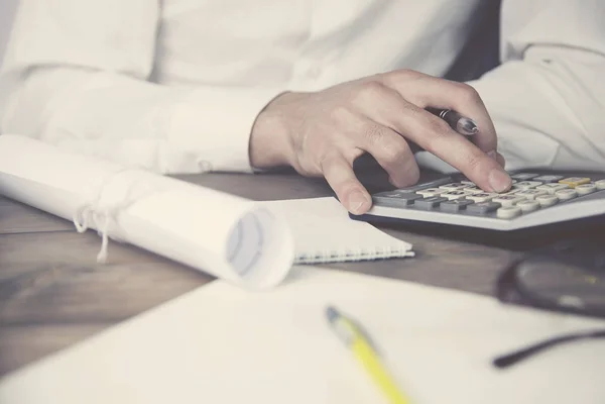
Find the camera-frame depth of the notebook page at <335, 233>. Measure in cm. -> 53.6
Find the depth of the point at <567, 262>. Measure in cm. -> 46.9
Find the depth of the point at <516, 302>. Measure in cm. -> 44.5
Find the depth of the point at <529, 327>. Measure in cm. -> 42.7
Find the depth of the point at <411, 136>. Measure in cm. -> 63.6
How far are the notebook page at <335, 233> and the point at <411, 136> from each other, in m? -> 0.133
